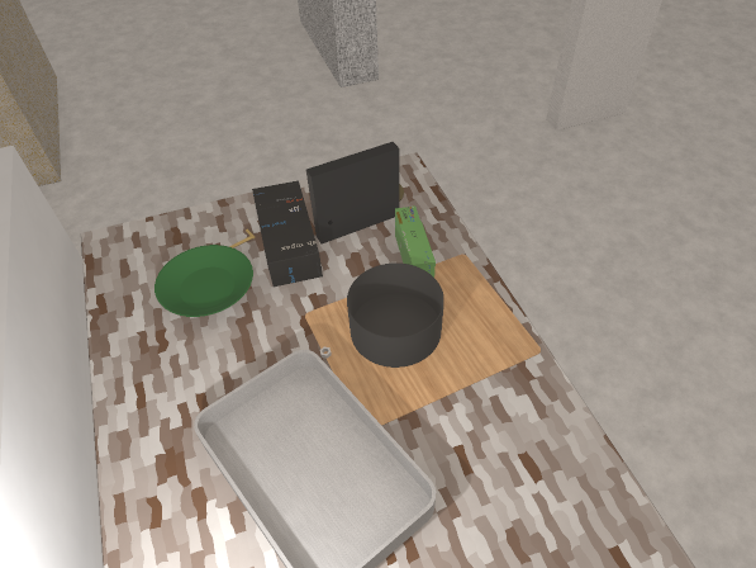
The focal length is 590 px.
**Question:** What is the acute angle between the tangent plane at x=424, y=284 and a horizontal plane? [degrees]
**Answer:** 90

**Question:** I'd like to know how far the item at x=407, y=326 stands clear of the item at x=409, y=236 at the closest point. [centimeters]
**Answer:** 0.8

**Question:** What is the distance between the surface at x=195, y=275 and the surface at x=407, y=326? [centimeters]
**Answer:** 40.0

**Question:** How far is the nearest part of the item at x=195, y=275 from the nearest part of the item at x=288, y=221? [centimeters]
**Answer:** 2.8

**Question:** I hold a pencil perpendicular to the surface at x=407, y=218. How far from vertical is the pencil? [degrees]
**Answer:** 1

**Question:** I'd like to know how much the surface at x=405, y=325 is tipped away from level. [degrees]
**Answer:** 0

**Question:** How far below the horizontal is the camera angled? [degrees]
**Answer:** 49

